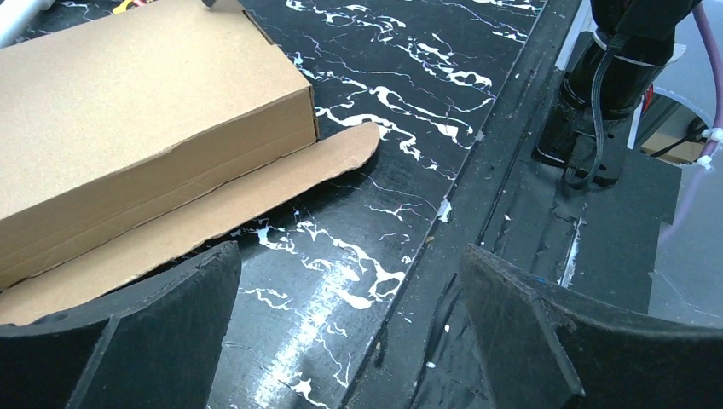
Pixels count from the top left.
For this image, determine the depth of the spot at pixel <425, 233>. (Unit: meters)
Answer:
I'd estimate 0.281 m.
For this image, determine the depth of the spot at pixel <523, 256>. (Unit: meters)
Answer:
I'd estimate 0.275 m.
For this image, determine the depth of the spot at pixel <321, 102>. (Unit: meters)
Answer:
I'd estimate 0.354 m.
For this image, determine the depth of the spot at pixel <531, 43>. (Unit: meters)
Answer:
I'd estimate 0.409 m.
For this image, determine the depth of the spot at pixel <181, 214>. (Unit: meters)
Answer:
I'd estimate 0.279 m.
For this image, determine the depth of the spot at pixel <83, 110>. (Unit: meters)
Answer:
I'd estimate 0.263 m.
